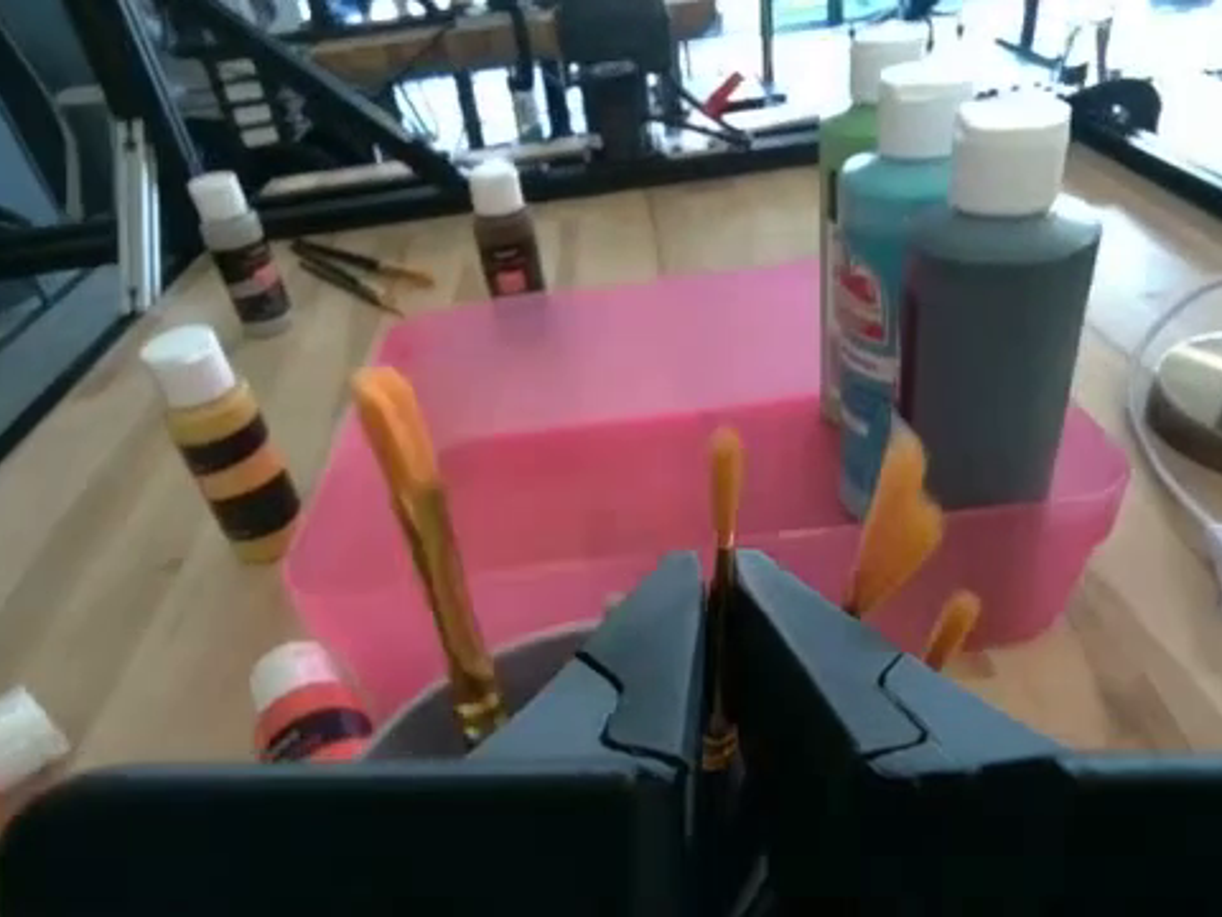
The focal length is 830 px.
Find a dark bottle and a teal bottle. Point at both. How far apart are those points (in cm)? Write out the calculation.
Dark bottle: pixel (1004, 243), depth ≈ 20.4 cm
Teal bottle: pixel (892, 179), depth ≈ 24.8 cm
Gap across the image ≈ 3.4 cm
Depth gap = 24.8 − 20.4 = 4.4 cm
Distance = √(gap across the image² + depth gap²) = √(3.4² + 4.4²) = 5.6 cm
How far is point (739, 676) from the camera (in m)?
0.094
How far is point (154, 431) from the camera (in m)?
0.450
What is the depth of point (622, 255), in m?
0.579
